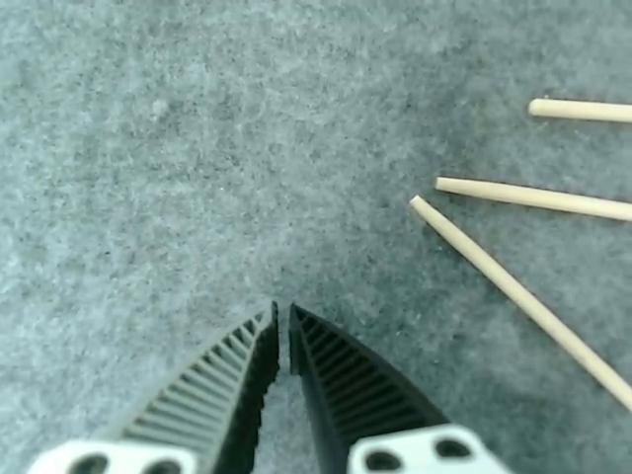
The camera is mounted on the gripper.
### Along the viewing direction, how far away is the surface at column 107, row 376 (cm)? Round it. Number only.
13

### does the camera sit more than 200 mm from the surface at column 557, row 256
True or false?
false

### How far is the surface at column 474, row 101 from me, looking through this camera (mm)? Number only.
136

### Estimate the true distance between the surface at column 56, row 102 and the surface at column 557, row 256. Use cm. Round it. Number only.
15

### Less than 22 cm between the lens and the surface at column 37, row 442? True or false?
true

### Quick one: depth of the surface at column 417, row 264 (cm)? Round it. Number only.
13

